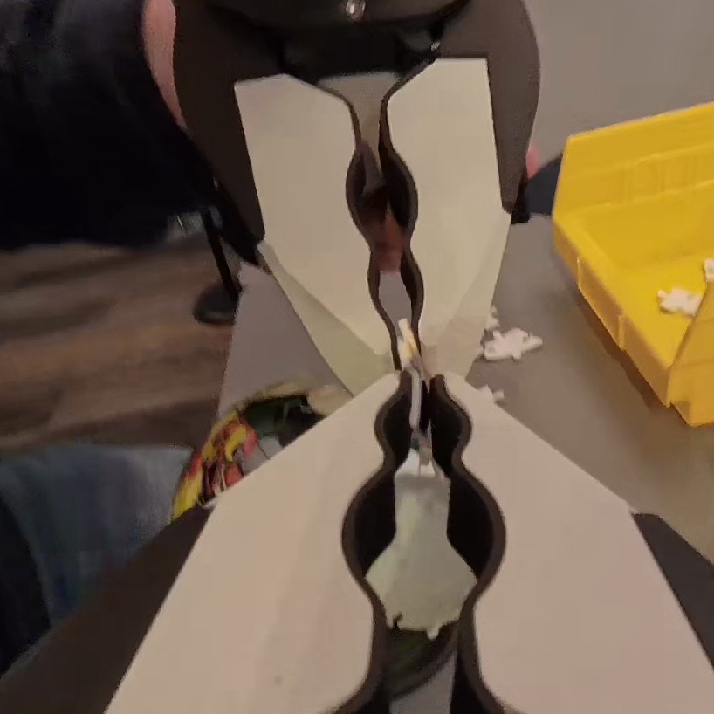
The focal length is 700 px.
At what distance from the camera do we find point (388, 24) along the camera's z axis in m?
0.188

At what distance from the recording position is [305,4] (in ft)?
0.615

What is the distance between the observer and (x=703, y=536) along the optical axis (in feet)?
1.045

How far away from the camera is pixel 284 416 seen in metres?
0.254

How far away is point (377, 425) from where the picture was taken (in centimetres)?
11.4

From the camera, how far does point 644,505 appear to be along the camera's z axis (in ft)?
1.124

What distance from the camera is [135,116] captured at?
307mm
